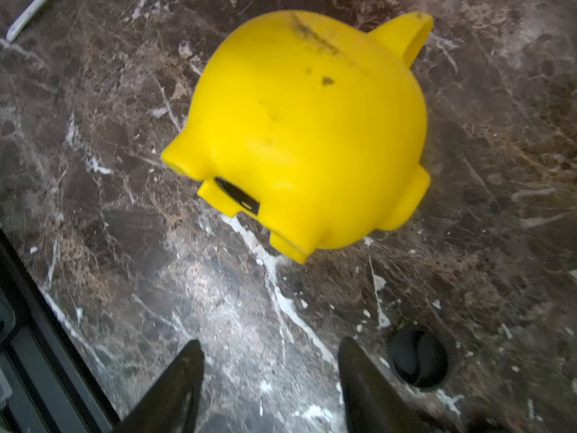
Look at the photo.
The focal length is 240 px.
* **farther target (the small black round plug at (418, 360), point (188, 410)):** small black round plug at (418, 360)
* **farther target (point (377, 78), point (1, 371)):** point (1, 371)
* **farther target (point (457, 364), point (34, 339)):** point (34, 339)
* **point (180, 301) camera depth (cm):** 18.3
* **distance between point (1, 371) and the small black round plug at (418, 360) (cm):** 33.5
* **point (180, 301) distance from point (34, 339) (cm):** 13.9
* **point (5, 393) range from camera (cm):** 18.8
